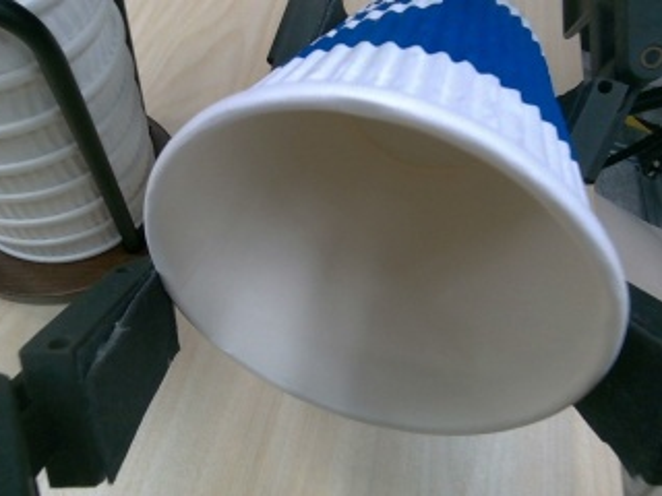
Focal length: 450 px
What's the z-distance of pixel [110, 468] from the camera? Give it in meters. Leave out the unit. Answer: 0.072
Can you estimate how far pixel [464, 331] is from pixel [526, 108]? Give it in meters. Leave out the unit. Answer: 0.049
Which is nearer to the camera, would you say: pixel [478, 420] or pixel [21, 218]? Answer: pixel [478, 420]
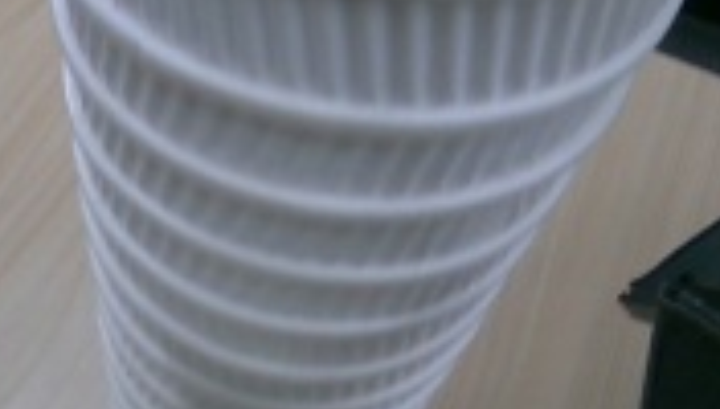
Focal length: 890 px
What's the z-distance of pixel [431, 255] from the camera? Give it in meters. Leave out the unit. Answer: 0.120
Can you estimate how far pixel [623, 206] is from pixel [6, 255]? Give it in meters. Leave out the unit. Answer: 0.295
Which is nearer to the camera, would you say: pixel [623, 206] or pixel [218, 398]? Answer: pixel [218, 398]
